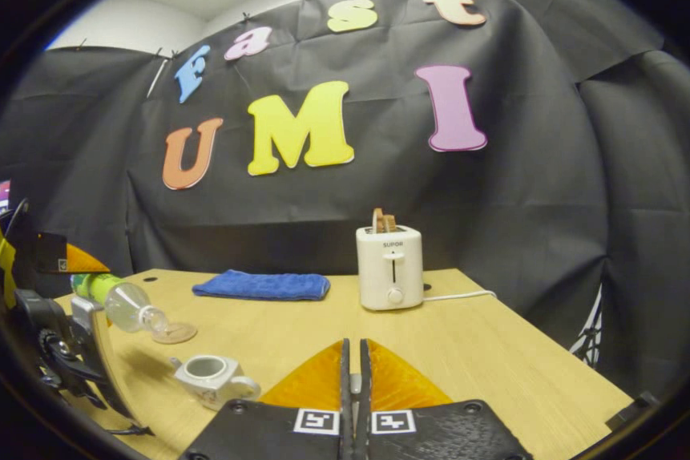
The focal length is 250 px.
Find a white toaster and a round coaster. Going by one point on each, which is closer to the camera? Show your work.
White toaster: at (390, 264), depth ≈ 46.1 cm
Round coaster: at (180, 331), depth ≈ 33.7 cm
Depths: 33.7 < 46.1
Answer: round coaster
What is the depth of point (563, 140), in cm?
50.6
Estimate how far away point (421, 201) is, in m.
0.671
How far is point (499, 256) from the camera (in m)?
0.630
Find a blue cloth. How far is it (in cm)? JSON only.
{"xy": [233, 284], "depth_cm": 60.1}
